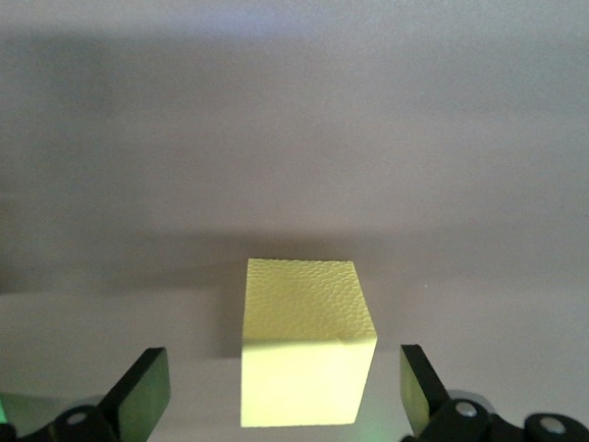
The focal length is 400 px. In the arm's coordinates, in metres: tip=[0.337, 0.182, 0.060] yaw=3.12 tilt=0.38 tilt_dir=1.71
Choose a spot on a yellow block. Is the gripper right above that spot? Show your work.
Yellow block: at (310, 336)
Where the gripper would land: (284, 328)
Offset right in the picture ≈ 0.012 m
Offset up in the picture ≈ -0.001 m
Picture right, in the arm's axes = (cos(yaw), sin(yaw)) = (cos(3.12), sin(3.12)) = (-1.000, 0.022)
Picture up, in the arm's axes = (-sin(yaw), cos(yaw)) = (-0.022, -1.000)
Move = offset right * picture right + offset up * picture up = 0.012 * (-1.000, 0.022) + (-0.001) * (-0.022, -1.000) = (-0.012, 0.001) m
Goal = tip + move = (0.337, 0.182) + (-0.012, 0.001) = (0.325, 0.183) m
Distance to move = sqrt((-0.012)^2 + 0.001^2) = 0.012 m
Lined up (within 0.02 m)? 0.012 < 0.02, so yes
